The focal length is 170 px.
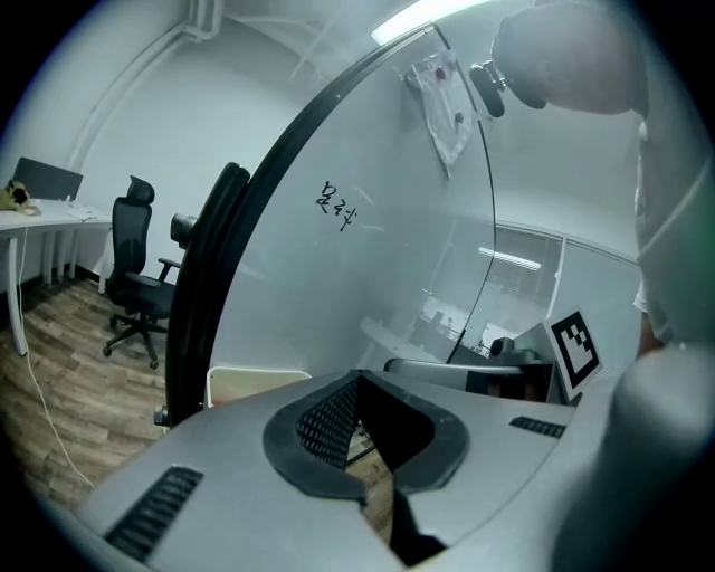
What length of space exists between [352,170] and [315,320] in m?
0.167

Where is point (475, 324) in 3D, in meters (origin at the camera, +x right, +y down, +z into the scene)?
(1.181, 0.377, 1.487)

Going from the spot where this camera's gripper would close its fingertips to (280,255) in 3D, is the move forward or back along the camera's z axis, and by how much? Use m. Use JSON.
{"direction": "forward", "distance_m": 0.030}

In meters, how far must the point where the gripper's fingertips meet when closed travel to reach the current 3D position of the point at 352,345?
0.143

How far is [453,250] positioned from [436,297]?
129 mm

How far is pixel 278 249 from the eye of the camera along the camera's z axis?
0.448 ft

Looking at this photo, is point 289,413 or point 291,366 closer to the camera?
point 289,413

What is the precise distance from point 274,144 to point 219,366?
0.205m

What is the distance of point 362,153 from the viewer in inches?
6.01

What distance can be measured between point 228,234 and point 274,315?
0.085 metres

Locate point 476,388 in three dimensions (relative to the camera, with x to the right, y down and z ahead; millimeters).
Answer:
(84, 72, 95)

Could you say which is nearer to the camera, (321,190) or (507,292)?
(321,190)

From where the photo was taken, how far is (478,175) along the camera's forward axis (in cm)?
39.2

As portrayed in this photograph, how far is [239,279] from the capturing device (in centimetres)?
12.3

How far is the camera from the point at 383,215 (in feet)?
0.663

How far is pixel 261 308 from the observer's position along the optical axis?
0.143 meters

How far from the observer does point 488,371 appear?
0.309 feet

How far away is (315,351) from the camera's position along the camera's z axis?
20.3 centimetres

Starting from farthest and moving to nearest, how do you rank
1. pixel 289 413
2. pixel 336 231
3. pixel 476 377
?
pixel 336 231 > pixel 476 377 > pixel 289 413

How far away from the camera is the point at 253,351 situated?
0.486ft

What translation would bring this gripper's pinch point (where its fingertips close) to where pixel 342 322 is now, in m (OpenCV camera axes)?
(-0.029, -0.008, 0.107)

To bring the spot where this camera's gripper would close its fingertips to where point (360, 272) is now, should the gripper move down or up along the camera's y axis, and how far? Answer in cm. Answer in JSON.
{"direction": "up", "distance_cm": 7.2}

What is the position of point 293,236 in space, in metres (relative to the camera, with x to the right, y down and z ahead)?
(-0.058, -0.045, 0.141)

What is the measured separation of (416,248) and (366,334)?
6.52 inches

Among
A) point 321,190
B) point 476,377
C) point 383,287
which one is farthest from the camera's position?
point 383,287

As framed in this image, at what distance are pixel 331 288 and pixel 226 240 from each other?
0.114 m

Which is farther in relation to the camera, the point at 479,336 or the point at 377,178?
the point at 479,336
